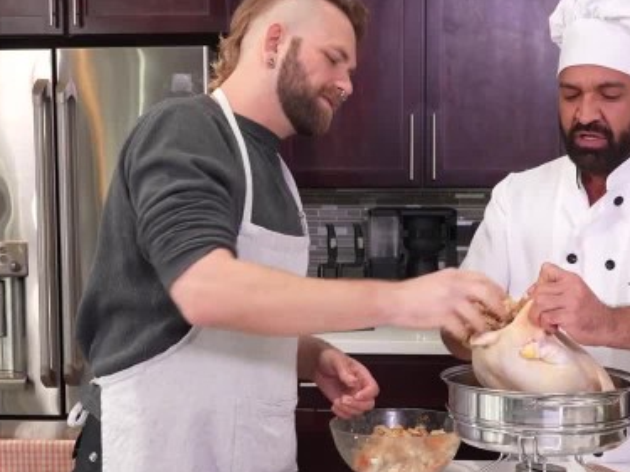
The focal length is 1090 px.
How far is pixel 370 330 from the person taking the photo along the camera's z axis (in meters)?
3.26

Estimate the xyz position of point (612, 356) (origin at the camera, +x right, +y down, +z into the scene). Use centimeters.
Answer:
(57, 23, 211)

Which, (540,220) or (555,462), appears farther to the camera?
(540,220)

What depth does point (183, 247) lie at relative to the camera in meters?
1.39

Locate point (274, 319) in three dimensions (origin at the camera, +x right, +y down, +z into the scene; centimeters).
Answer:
(-5, 11, 141)

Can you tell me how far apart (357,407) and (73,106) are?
5.49 ft

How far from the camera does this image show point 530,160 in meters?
3.48

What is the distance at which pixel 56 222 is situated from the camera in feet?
10.4

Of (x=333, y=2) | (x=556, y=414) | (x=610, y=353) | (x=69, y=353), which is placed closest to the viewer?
(x=556, y=414)

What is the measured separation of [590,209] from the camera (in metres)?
2.17

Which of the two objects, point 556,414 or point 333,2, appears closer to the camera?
point 556,414

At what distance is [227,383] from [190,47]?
172 centimetres

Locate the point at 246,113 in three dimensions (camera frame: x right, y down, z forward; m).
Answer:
(-0.10, -0.19, 1.66)

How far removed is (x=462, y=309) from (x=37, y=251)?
203cm

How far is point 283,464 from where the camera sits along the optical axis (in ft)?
5.59

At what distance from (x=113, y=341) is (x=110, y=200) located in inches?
8.2

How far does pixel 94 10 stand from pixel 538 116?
1.42 m

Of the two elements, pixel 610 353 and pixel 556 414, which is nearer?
pixel 556 414

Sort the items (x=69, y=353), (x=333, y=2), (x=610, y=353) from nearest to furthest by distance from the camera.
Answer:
(x=333, y=2) < (x=610, y=353) < (x=69, y=353)

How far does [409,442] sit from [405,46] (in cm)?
199

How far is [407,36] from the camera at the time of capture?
3499 millimetres

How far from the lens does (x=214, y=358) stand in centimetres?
162

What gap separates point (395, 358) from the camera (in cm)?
315
